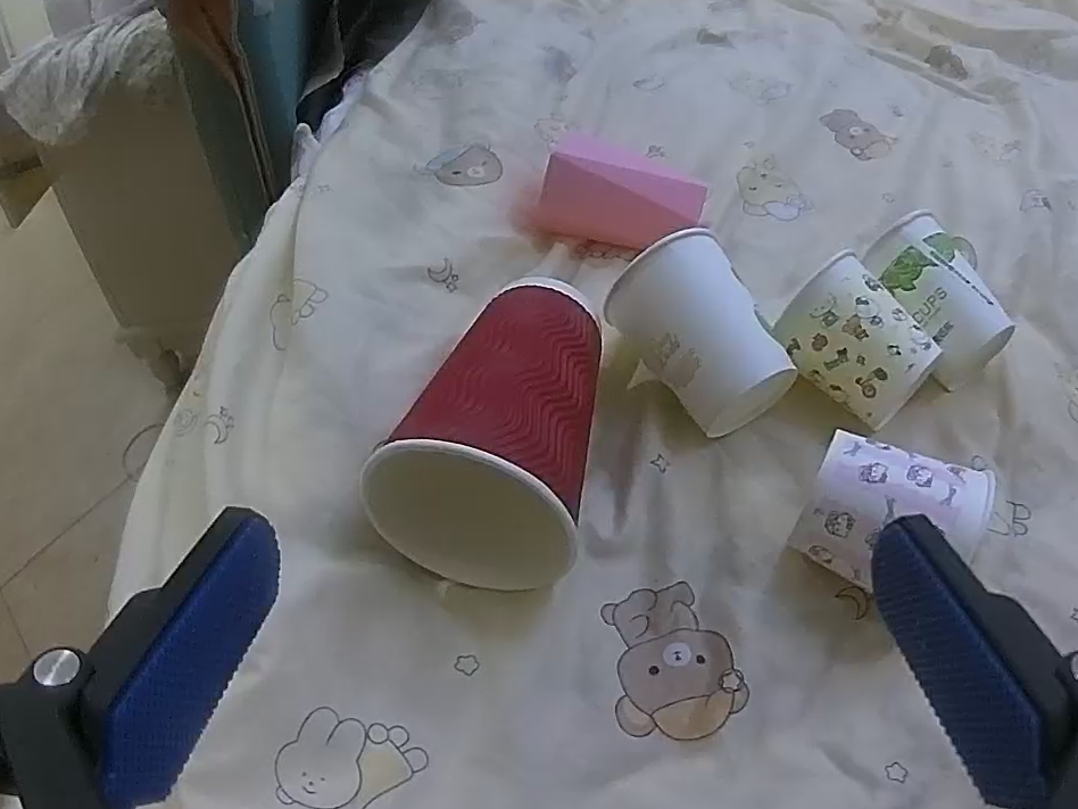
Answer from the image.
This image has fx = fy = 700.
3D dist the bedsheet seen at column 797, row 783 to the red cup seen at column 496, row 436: 17.0 cm
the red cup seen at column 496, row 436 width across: 7.4 cm
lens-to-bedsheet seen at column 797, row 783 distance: 20.2 cm
